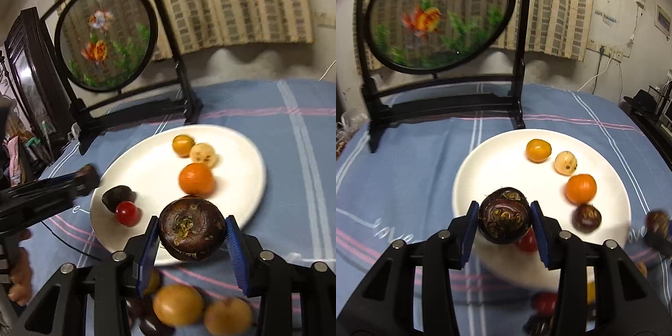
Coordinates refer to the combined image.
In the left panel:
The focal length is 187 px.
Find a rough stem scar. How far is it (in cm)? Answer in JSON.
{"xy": [185, 225], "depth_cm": 10.4}
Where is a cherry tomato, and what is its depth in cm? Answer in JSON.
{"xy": [127, 213], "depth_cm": 22.7}
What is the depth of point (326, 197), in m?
0.184
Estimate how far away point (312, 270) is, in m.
0.062
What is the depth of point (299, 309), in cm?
11.6
